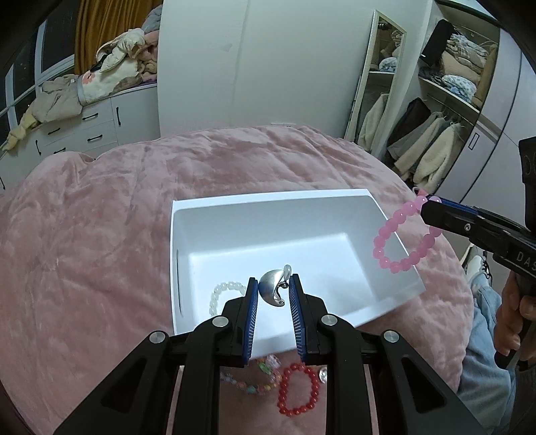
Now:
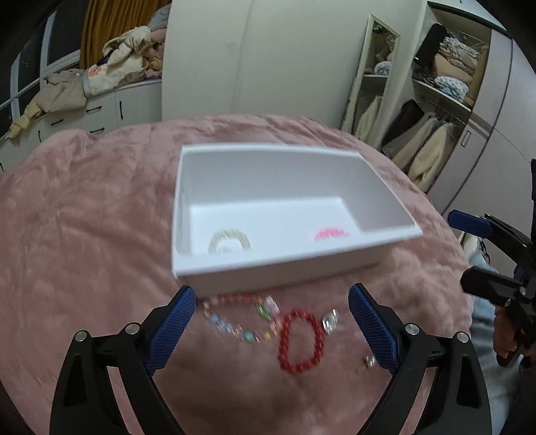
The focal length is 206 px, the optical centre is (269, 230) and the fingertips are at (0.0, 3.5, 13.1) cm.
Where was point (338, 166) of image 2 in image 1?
[345, 207]
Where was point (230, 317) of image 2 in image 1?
[234, 374]
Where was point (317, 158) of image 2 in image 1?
[320, 202]
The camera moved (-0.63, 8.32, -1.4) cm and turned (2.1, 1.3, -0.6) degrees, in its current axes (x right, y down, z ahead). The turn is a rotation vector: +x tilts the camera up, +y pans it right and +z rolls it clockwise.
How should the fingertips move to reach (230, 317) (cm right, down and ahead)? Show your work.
In image 1: (234, 374)
Lens distortion: too large to triangulate
Depth ≈ 20.9 cm
Right of the camera ≈ -4.3 cm
Down from the camera ≈ 9.5 cm
Offset = (right, down, depth) - fingertips = (-4.3, 9.5, 20.9) - (0.0, 3.5, 13.1) = (-4.3, 6.0, 7.8) cm
Is that point where the fingertips would close? no
